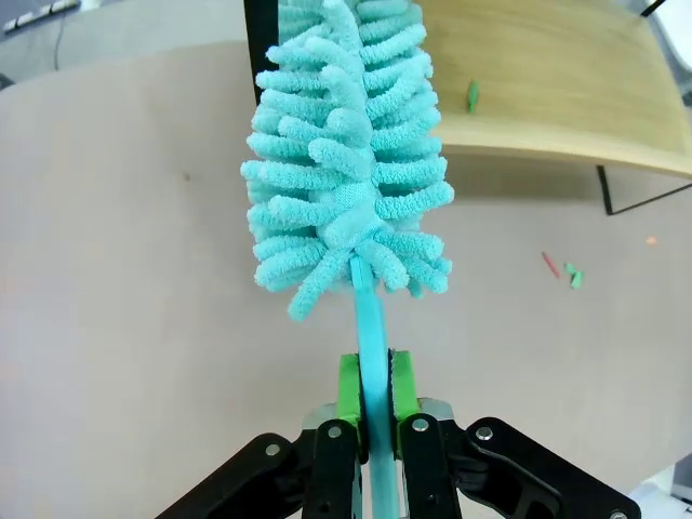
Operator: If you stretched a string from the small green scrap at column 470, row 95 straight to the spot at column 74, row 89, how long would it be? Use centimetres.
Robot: That's roughly 42.5 cm.
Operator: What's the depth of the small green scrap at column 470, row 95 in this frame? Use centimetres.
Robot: Looks like 22.8 cm.
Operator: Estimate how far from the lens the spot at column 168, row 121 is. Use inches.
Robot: 14.1 in, roughly.
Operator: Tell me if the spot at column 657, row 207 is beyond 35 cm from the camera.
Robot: yes
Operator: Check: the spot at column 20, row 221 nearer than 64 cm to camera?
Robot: yes
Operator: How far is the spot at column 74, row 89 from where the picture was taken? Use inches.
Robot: Roughly 13.6 in from the viewpoint.
